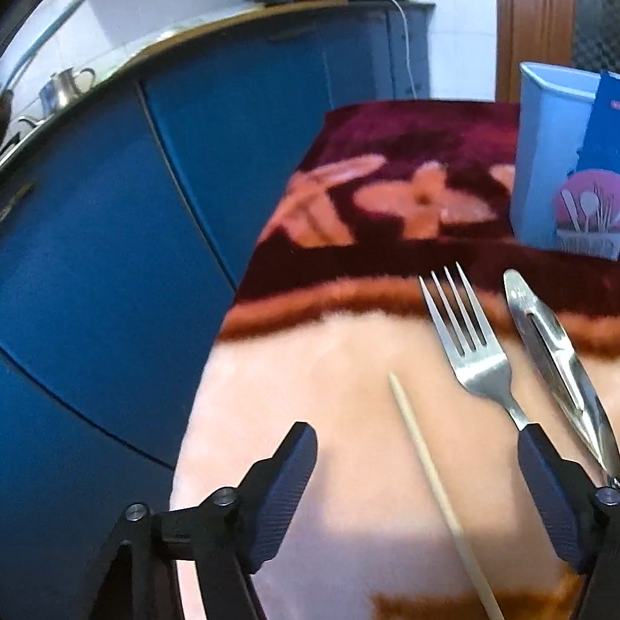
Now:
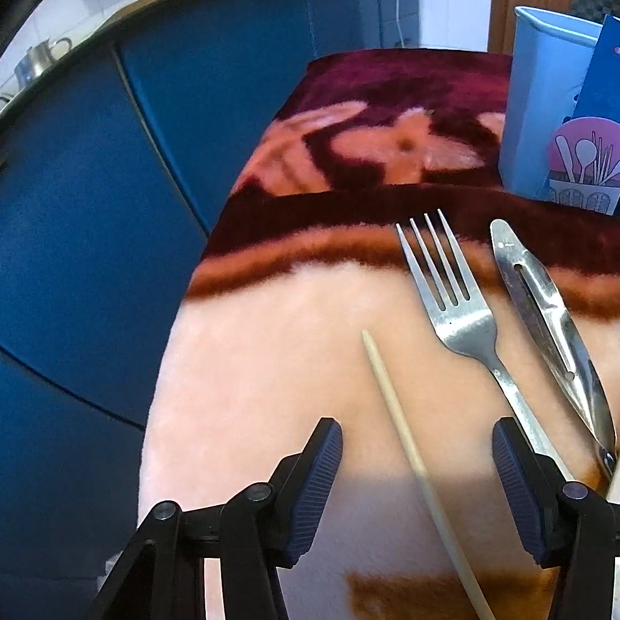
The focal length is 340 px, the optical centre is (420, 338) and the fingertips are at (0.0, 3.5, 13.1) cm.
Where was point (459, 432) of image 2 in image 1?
[479, 464]
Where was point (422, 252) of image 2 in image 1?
[442, 302]
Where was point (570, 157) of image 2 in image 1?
[575, 208]
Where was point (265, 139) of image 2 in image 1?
[290, 190]
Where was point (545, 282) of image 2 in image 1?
[555, 327]
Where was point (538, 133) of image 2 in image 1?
[545, 188]
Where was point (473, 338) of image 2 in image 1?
[490, 380]
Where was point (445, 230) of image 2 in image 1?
[463, 281]
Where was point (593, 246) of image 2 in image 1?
[598, 290]
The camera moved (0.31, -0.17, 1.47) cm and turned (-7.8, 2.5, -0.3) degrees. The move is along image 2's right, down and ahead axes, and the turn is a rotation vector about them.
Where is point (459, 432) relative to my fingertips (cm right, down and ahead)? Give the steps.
Same point in image 1: (479, 464)
Lens distortion: too large to triangulate
Estimated depth ≈ 12.1 cm
Right of the camera ≈ 1.4 cm
Down from the camera ≈ 3.5 cm
From the fingertips = (right, down, depth) - fingertips = (1.4, 3.5, 12.1) - (0.0, 3.5, 13.1) = (1.4, 0.0, -1.0) cm
Would the fingertips close on that exact spot? yes
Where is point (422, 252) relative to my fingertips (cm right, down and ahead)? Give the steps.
Same point in image 1: (442, 302)
Lens distortion: small
Without the rotation = (442, 302) rotated by (7.8, -2.5, 0.3) degrees = (428, 254)
Disparity in x = 428 - 422 = 6 px, too small to triangulate
Estimated depth ≈ 15.5 cm
Right of the camera = (x - centre x) × depth / focal length = (422 - 420) × 15.5 / 340 = 0.1 cm
Down from the camera = (y - centre y) × depth / focal length = (252 - 338) × 15.5 / 340 = -3.9 cm
From the fingertips = (right, down, depth) - fingertips = (0.1, -3.9, 15.5) - (0.0, 3.5, 13.1) = (0.1, -7.4, 2.4) cm
Would the fingertips close on that exact spot? no
